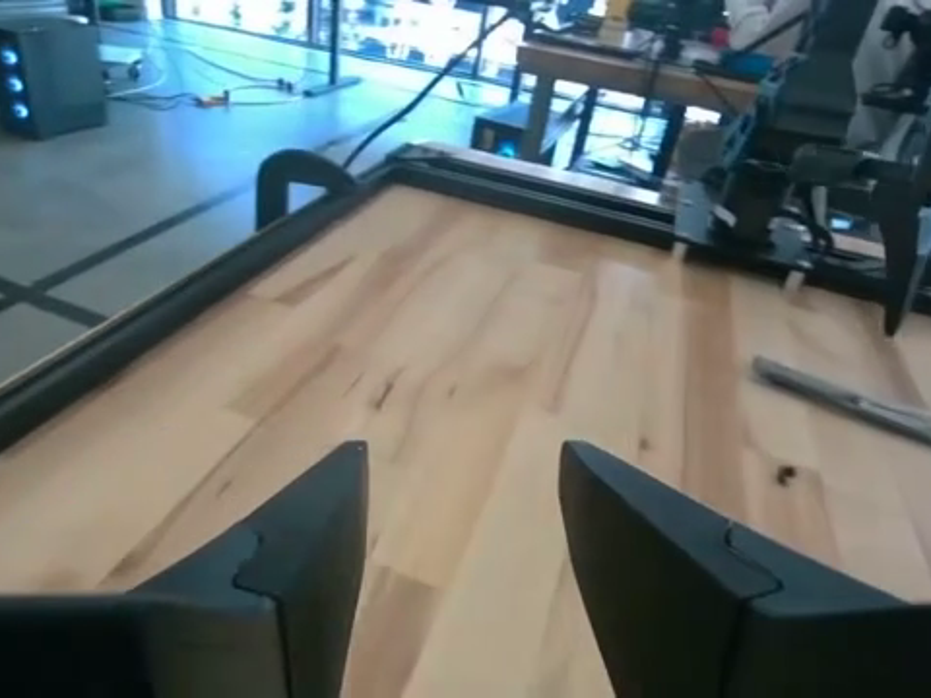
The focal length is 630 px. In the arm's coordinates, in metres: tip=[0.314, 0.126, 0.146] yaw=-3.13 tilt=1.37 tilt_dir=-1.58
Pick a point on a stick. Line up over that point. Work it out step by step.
Stick: pixel (858, 400)
Where the gripper would land: below the image
Offset right in the image ≈ 0.310 m
Offset up in the image ≈ 0.267 m
Image right, in the arm's axes = (cos(yaw), sin(yaw)) = (cos(-3.13), sin(-3.13)) = (-1.000, -0.012)
Image up, in the arm's axes = (-sin(yaw), cos(yaw)) = (0.012, -1.000)
Move = offset right × image right + offset up × image up = 0.310 × (-1.000, -0.012) + 0.267 × (0.012, -1.000) = (-0.307, -0.271) m
New position = tip + move = (0.314, 0.126) + (-0.307, -0.271) = (0.007, -0.145) m
Length of the move = √((-0.307)² + (-0.271)²) = 0.409 m
Lined up before moving (within 0.02 m)? 0.409 ≥ 0.02, so no
